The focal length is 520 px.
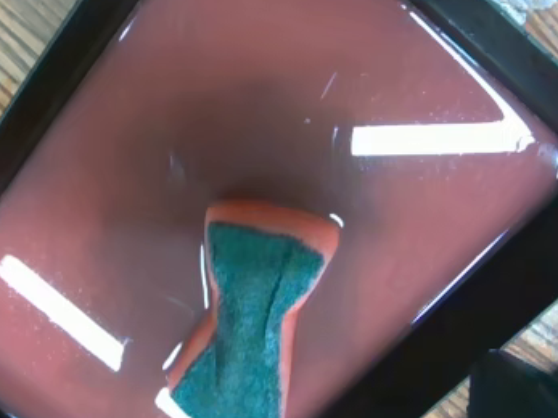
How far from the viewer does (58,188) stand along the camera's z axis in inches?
8.25

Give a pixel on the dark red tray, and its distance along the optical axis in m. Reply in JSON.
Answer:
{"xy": [73, 174], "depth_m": 0.208}

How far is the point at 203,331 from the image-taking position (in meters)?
0.219

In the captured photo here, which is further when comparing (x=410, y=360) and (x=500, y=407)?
(x=410, y=360)

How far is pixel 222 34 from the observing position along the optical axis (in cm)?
19.4

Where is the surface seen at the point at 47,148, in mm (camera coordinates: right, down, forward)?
(-95, -25, 204)

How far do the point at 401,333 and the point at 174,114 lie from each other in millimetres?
134

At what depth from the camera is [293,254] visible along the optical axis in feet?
0.633

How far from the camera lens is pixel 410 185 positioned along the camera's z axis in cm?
21.5

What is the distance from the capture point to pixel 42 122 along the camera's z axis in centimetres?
19.6

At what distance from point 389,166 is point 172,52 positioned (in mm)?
96

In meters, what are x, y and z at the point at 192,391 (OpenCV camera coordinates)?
(-0.036, 0.074, 0.213)

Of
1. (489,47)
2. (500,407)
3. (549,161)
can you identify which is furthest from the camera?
(549,161)

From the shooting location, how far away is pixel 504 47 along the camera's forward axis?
0.180m

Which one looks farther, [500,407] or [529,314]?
[529,314]

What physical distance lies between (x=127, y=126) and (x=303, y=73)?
0.072 meters

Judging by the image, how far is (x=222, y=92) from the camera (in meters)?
0.201

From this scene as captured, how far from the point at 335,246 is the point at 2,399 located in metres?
0.175
